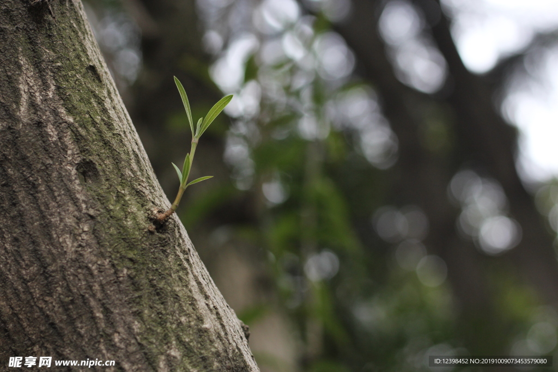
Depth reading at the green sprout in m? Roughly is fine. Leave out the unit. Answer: 0.29
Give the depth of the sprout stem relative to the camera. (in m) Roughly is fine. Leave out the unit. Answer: 0.28
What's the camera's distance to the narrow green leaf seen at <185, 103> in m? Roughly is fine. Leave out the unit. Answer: 0.32
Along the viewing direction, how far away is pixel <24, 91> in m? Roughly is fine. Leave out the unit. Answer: 0.30
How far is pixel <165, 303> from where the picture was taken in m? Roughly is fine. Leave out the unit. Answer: 0.29
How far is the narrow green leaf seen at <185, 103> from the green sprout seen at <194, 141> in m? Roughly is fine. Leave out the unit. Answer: 0.04
